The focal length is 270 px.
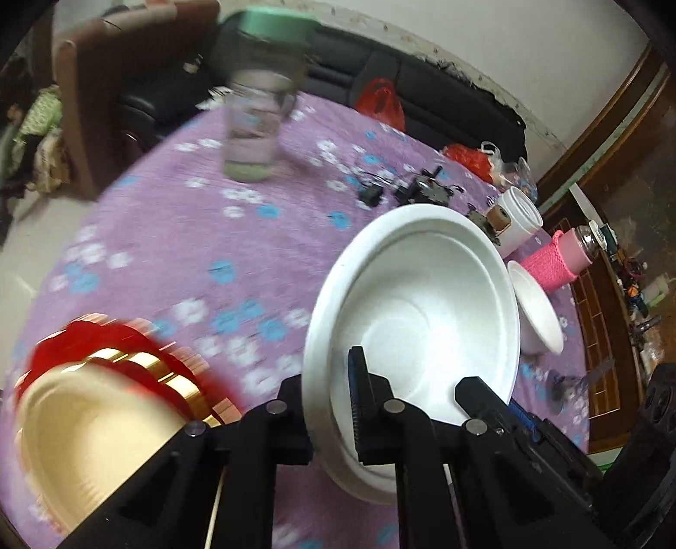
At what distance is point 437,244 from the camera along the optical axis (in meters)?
0.137

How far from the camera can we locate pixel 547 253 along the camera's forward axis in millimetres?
335

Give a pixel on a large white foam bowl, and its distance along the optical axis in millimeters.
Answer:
[423, 296], 156 millimeters

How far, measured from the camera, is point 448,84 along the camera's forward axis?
1004mm

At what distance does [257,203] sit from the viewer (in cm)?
29.0

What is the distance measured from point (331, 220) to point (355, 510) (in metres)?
0.310

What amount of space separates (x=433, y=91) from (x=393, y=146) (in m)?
0.958

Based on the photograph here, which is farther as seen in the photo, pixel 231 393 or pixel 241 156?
pixel 241 156

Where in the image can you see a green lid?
[278, 27]

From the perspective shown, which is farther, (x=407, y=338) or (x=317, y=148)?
(x=317, y=148)

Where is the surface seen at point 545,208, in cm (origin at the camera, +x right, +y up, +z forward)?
(125.8, 41.6, 121.2)

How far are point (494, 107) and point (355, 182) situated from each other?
1324mm

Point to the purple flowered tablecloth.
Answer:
(172, 236)

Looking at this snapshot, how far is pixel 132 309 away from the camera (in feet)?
0.597

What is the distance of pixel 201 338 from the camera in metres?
0.198

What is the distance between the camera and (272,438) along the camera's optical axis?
7.0 centimetres

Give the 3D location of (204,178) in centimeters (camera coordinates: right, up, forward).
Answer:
(-16.2, 11.9, 28.0)

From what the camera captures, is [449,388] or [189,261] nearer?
[449,388]

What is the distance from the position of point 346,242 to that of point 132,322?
0.240 m

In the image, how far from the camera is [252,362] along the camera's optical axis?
0.671ft
